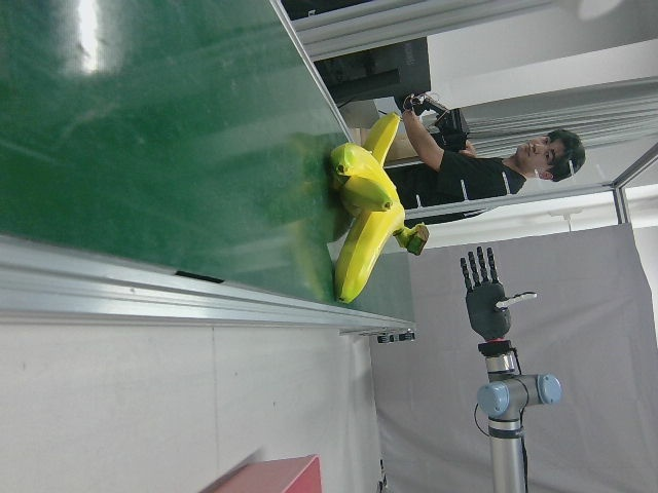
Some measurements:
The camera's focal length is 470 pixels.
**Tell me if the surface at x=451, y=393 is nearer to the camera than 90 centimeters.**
No.

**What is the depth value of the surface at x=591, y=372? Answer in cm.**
The surface at x=591, y=372 lies at roughly 156.2 centimeters from the camera.

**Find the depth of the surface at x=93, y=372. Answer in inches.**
Seen from the camera, the surface at x=93, y=372 lies at a depth of 16.9 inches.

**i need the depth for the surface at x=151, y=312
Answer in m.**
The surface at x=151, y=312 appears at a camera distance of 0.192 meters.

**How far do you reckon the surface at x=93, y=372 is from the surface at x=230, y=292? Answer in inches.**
Straight-line distance, the surface at x=93, y=372 to the surface at x=230, y=292: 9.8 inches.

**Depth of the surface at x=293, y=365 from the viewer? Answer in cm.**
The surface at x=293, y=365 has a depth from the camera of 94.4 centimeters.

